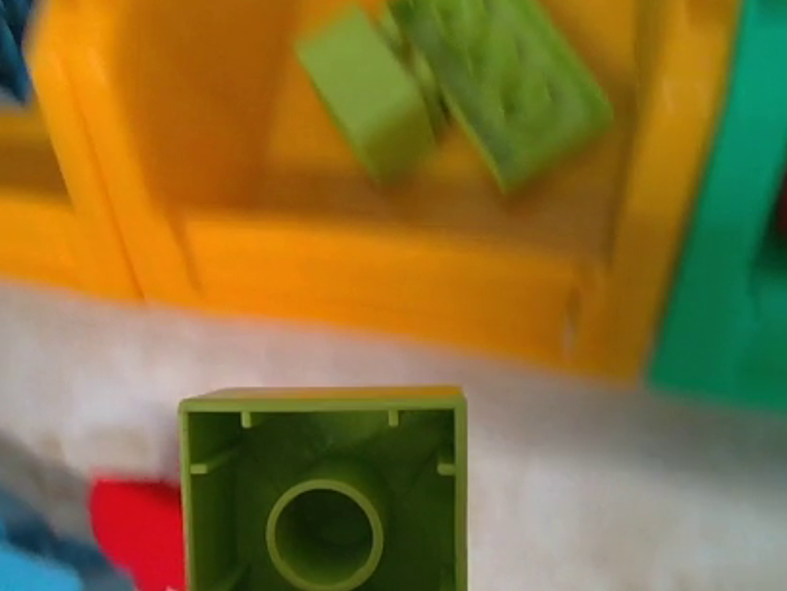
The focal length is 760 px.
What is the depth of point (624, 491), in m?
0.185
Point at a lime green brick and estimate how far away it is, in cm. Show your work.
Position in the image: (528, 101)
Opposite edges: (445, 97), (552, 25)
Size in the image = √((552 − 445)² + (97 − 25)²) = 129 px
Real size ≈ 3.1 cm
Distance = focal length × real size / size in the image = 760 × 3.1 / 129 = 18.3 cm
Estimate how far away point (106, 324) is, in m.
0.233
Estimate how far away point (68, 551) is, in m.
0.210
